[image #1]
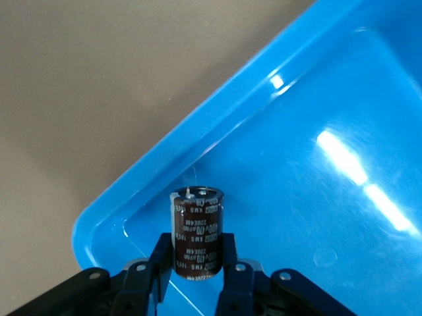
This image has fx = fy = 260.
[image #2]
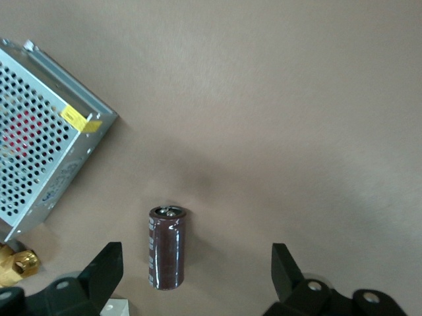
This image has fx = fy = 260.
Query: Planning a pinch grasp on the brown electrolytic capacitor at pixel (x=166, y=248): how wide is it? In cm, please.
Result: 2.8 centimeters
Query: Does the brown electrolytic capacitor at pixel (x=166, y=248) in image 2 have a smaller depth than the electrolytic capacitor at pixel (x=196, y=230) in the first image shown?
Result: Nope
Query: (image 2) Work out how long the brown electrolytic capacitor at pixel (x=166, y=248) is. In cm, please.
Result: 6.6 centimeters
